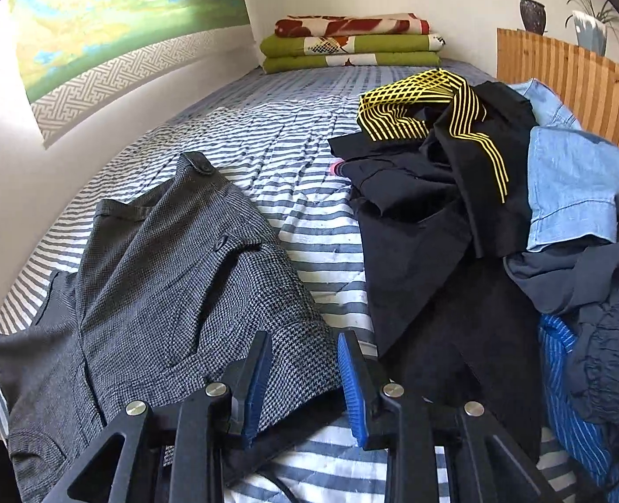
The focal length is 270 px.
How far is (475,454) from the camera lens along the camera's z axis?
0.143ft

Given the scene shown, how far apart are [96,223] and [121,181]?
0.337 metres

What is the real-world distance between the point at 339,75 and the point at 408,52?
398mm

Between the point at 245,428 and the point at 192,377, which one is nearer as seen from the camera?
the point at 245,428

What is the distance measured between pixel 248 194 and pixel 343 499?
33.8cm

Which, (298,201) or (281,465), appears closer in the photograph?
(281,465)

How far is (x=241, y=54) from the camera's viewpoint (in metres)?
1.360

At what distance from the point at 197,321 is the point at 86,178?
825mm

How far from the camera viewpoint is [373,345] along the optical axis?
0.589 ft

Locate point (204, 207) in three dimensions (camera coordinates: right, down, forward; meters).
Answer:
(-0.130, -0.056, 0.318)

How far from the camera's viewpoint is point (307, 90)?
761 millimetres

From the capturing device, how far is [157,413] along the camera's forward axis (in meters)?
0.064

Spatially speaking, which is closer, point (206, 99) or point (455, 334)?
point (455, 334)

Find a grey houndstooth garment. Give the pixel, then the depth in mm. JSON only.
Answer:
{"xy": [163, 272], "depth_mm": 253}

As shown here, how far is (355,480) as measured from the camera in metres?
0.119

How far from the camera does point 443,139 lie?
233 mm

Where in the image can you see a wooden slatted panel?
[566,75]

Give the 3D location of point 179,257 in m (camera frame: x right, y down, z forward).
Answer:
(-0.133, 0.005, 0.258)

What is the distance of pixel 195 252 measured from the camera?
0.256 m

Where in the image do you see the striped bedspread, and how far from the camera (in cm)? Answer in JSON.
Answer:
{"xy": [312, 210], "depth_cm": 29.6}

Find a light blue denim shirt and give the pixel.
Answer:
(574, 184)
